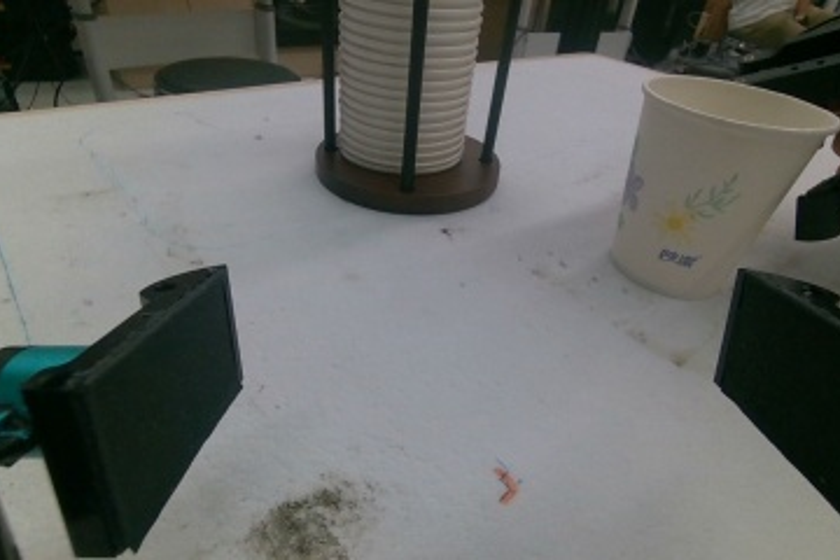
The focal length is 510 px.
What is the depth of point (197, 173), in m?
0.276
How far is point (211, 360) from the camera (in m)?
0.083
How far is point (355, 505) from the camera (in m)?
0.134
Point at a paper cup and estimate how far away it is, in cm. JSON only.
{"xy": [729, 141], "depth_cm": 18.1}
